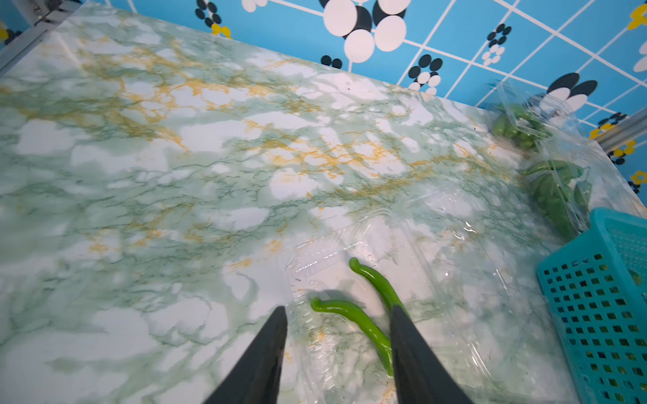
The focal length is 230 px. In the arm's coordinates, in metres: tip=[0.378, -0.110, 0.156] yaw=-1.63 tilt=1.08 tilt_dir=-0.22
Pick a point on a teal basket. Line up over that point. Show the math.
Teal basket: pixel (577, 244)
Spot straight below the gripper: (289, 335)
Gap right in the image ≈ 0.325 m
Gap up in the image ≈ 0.087 m
Image right, in the arm's axes = (cos(yaw), sin(yaw)) = (cos(-1.63), sin(-1.63)) = (-0.059, -0.998)
Image up, in the arm's axes = (-sin(yaw), cos(yaw)) = (0.998, -0.059)
Move = gap right × image right + gap up × image up = 0.325 × (-0.059, -0.998) + 0.087 × (0.998, -0.059) = (0.068, -0.329) m
Target = tip + move = (0.378, -0.110) + (0.068, -0.329) = (0.446, -0.439) m
Distance to move = √(0.068² + (-0.329)²) = 0.336 m
Lined up before moving (within 0.02 m)? 0.336 ≥ 0.02, so no
